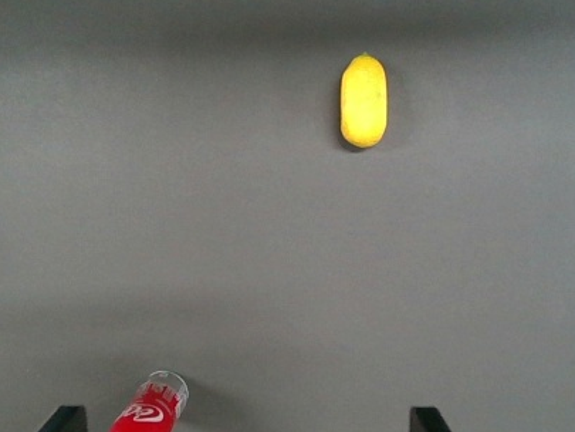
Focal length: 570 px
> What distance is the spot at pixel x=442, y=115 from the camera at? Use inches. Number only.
22
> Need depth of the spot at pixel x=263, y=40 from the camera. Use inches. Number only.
22
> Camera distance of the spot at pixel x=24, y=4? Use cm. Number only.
56
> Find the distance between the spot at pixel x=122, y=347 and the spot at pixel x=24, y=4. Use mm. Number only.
364
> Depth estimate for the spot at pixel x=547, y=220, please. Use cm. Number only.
58
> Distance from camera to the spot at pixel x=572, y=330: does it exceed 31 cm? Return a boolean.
true
